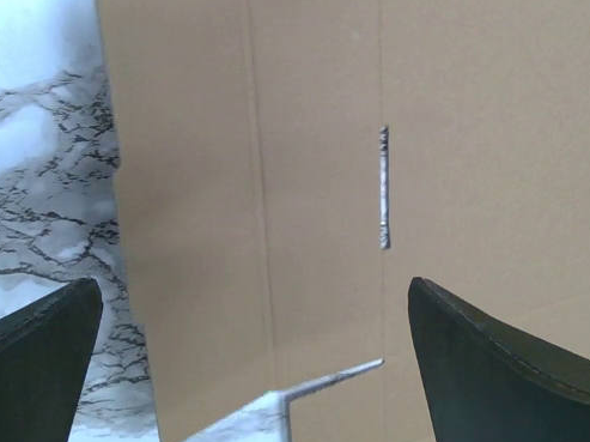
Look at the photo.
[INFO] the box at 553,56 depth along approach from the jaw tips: 16 cm
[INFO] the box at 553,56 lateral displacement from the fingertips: 15 cm right
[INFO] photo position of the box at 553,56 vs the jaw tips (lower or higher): higher
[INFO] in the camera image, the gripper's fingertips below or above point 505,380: above
